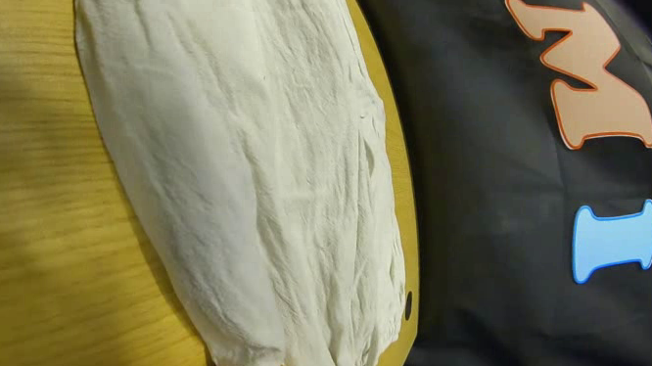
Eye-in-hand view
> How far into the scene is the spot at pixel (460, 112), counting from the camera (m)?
0.620 meters
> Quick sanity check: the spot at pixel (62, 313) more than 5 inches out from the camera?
No
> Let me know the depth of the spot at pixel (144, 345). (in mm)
79 millimeters
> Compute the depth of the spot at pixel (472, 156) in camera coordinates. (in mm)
593 millimeters
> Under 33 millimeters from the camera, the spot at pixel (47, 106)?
No
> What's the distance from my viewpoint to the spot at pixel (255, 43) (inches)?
6.2 inches
